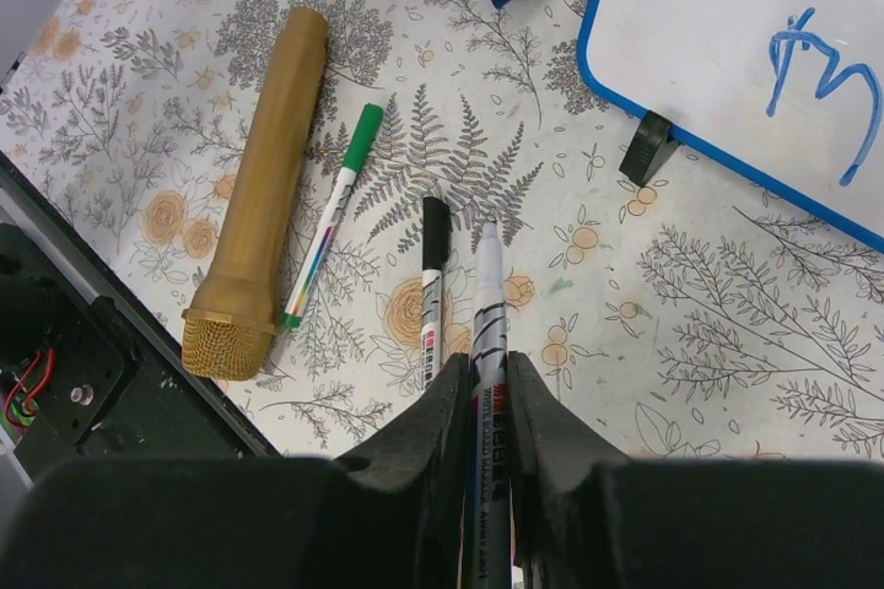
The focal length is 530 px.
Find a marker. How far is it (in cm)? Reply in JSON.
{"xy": [372, 113], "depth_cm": 31.9}
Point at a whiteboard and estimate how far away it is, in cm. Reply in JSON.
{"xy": [839, 95], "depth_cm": 19.0}
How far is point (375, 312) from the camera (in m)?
0.30
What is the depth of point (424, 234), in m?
0.29
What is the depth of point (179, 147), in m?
0.38
